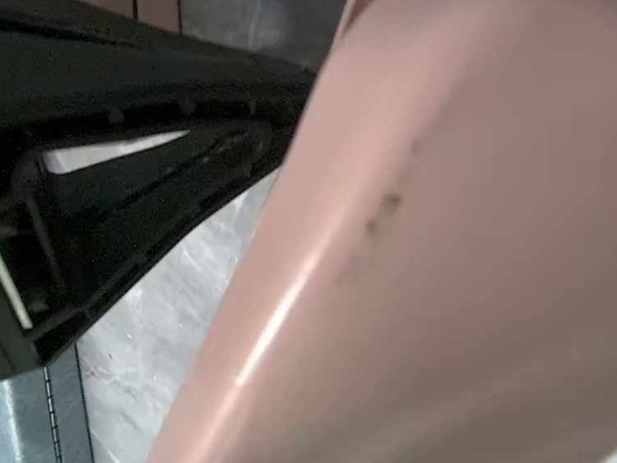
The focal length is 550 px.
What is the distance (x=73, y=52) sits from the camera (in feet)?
0.298

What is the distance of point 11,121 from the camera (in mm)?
82

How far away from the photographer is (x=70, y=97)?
0.086m

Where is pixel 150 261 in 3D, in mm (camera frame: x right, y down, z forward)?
(-35, 6, 118)

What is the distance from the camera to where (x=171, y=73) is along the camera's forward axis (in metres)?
0.096

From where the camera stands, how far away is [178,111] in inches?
3.97

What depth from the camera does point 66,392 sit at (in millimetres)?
205

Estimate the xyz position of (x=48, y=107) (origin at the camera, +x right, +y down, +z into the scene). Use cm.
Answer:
(-4.2, -1.9, 8.4)

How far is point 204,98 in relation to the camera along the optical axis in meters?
0.101

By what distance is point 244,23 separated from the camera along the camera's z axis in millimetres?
143

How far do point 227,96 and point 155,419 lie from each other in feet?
0.433

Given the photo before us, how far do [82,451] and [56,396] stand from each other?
3.0 centimetres

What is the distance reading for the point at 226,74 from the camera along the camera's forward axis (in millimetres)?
104

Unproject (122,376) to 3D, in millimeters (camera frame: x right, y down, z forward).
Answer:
(-70, 51, 198)
